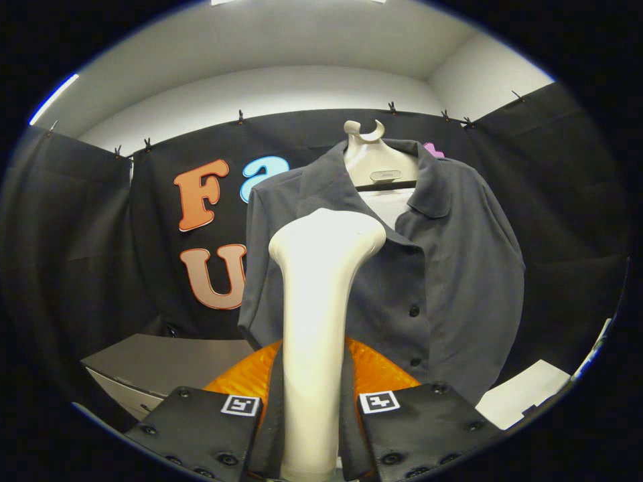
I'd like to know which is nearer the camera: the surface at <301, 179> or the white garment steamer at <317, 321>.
The white garment steamer at <317, 321>.
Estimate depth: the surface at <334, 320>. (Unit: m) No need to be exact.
0.11m.
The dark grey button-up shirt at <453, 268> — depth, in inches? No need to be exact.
11in.
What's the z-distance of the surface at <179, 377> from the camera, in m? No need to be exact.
0.30m.
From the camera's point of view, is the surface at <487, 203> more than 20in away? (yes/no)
No.
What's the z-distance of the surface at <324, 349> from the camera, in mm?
101mm.
